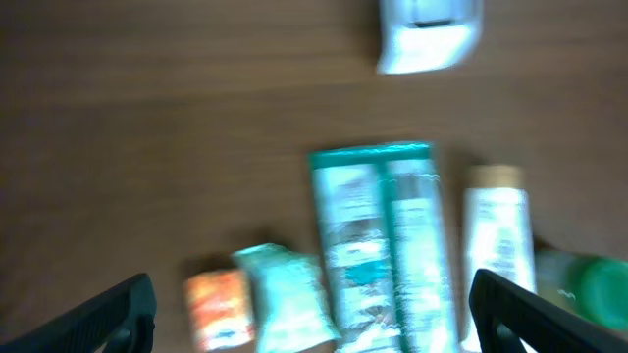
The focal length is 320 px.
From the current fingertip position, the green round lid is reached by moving 28 cm to the right, 16 cm down and 15 cm forward.
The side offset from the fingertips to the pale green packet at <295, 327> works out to 2 cm to the left.
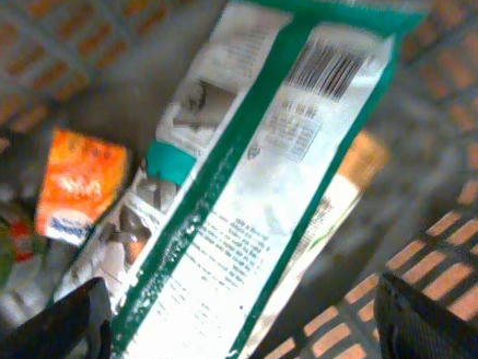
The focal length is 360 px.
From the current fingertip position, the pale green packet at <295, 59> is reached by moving 3 cm to the right, 4 cm up and 13 cm forward.
